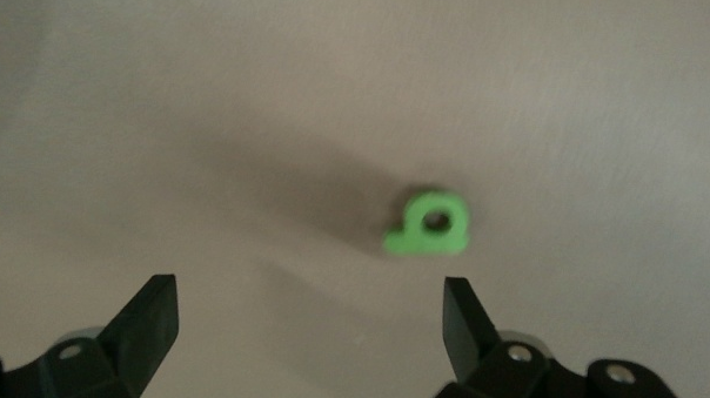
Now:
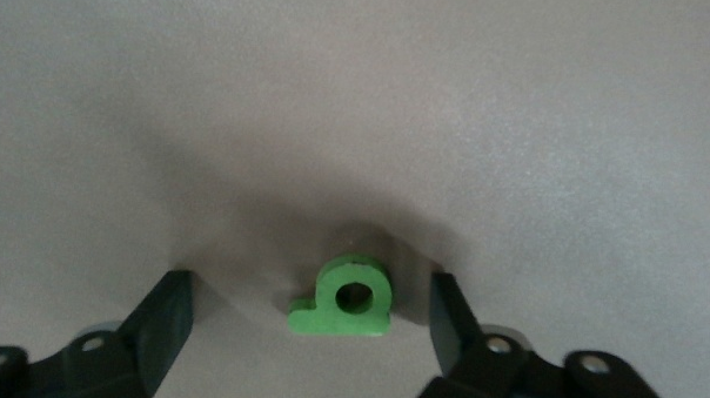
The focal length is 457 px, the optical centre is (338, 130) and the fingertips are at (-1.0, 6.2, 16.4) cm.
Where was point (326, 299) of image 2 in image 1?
[413, 225]
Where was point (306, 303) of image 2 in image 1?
[396, 229]
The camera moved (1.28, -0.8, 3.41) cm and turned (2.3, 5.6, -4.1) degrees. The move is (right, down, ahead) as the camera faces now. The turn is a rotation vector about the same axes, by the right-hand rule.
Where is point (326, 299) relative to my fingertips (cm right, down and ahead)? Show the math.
In image 1: (413, 225)
Lens distortion: small
With the camera's turn undone = (413, 225) rotated by (-2.3, -5.6, 4.1) degrees = (361, 247)
Parallax in y = 247 − 299 = -52 px
Pixels from centre = 247 − 130 = 117 px
Depth = (focal length × move down − pixels from centre × move ahead) ÷ parallax = (457 × (-0.8) − 117 × 3.41) ÷ (-52) = (-365.6 − 398.97) ÷ (-52) = -764.57 ÷ (-52) = 14.7 cm
Right of the camera = (x − centre x) × depth ÷ focal length = (326 − 338) × 14.7 ÷ 457 = -0.4 cm
Down from the camera = (y − centre y) × depth ÷ focal length = (299 − 130) × 14.7 ÷ 457 = 5.4 cm
From the fingertips = (right, down, depth) − fingertips = (-0.4, 5.4, 14.7) − (-1.0, 6.2, 16.4) = (0.6, -0.8, -1.7) cm
If I closed now, would that point be between the fingertips? yes
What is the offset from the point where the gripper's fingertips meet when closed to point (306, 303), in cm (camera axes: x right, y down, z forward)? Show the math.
In image 1: (396, 229)
Lens distortion: small
With the camera's turn undone = (396, 229) rotated by (-2.3, -5.6, 4.1) degrees = (344, 250)
Parallax in y = 250 − 303 = -53 px
Pixels from centre = 250 − 130 = 120 px
Depth = (focal length × move down − pixels from centre × move ahead) ÷ parallax = (457 × (-0.8) − 120 × 3.41) ÷ (-53) = (-365.6 − 409.2) ÷ (-53) = -774.8 ÷ (-53) = 14.6 cm
Right of the camera = (x − centre x) × depth ÷ focal length = (306 − 338) × 14.6 ÷ 457 = -1.0 cm
Down from the camera = (y − centre y) × depth ÷ focal length = (303 − 130) × 14.6 ÷ 457 = 5.5 cm
From the fingertips = (right, down, depth) − fingertips = (-1.0, 5.5, 14.6) − (-1.0, 6.2, 16.4) = (0.0, -0.7, -1.8) cm
If I closed now, would that point be between the fingertips? yes
